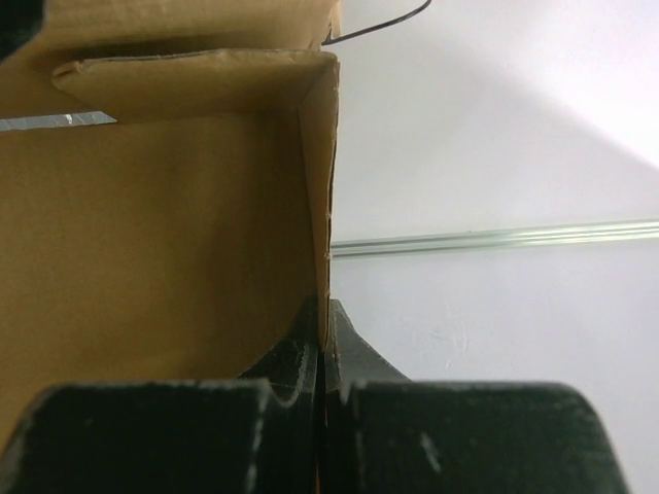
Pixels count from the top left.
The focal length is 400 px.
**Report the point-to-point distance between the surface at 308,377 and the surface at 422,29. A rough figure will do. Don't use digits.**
Fifty-nine centimetres

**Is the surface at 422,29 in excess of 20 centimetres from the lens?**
Yes

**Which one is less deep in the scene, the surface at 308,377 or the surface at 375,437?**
The surface at 375,437

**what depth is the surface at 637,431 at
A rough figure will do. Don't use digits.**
Fifty-five centimetres

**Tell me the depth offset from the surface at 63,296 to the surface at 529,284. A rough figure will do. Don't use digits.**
Fifty-nine centimetres

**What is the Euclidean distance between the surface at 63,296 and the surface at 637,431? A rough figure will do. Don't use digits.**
Seventy centimetres

